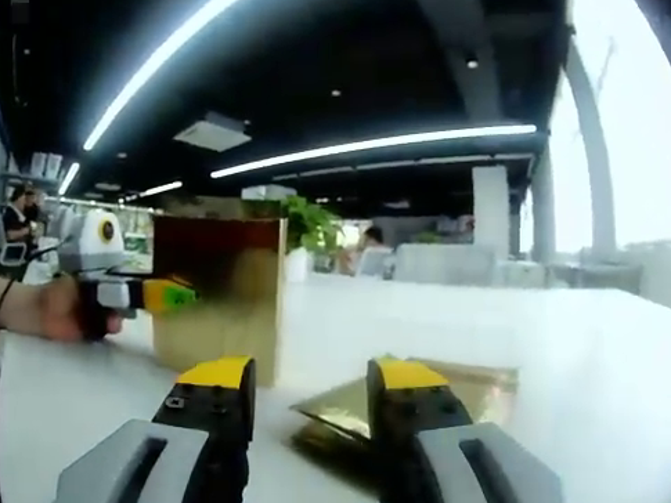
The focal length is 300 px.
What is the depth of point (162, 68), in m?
2.785
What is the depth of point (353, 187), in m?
5.743
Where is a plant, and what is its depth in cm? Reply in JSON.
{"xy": [313, 228], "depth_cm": 100.8}
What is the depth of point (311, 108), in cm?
376.1
